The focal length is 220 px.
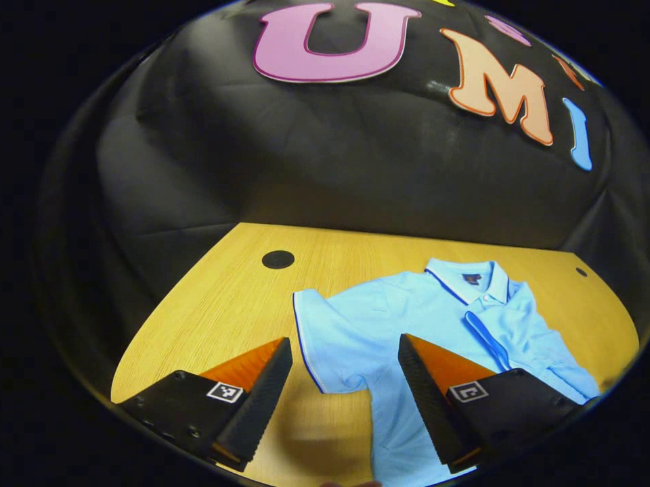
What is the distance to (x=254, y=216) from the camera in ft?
1.478

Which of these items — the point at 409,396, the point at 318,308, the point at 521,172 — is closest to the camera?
the point at 409,396

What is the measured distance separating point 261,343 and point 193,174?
0.397 meters

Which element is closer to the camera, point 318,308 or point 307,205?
point 318,308

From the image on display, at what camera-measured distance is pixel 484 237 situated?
15.94 inches

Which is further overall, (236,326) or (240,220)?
(240,220)

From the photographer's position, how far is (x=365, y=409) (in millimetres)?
131

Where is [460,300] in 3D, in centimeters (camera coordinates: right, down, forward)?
(19.4, 9.4, 25.8)

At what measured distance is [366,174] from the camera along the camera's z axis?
1.224ft

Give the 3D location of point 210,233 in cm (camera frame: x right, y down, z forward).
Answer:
(-26.8, -2.7, 45.7)

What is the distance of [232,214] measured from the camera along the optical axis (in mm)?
446

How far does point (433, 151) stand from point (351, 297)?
325mm

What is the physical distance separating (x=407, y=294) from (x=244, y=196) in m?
0.371

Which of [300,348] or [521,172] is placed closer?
[300,348]

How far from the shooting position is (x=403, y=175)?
14.34 inches

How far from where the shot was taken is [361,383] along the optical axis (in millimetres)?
156

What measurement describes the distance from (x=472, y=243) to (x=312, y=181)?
39.0cm

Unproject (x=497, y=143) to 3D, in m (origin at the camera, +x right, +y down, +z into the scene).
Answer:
(0.338, -0.238, 0.285)

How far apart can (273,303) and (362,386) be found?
15.1 cm

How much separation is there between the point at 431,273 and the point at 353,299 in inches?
5.85

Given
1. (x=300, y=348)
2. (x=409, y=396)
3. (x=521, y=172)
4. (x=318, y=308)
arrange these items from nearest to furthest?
(x=409, y=396)
(x=300, y=348)
(x=318, y=308)
(x=521, y=172)

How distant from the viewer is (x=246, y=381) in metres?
0.081

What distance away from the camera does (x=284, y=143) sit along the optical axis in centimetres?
35.3
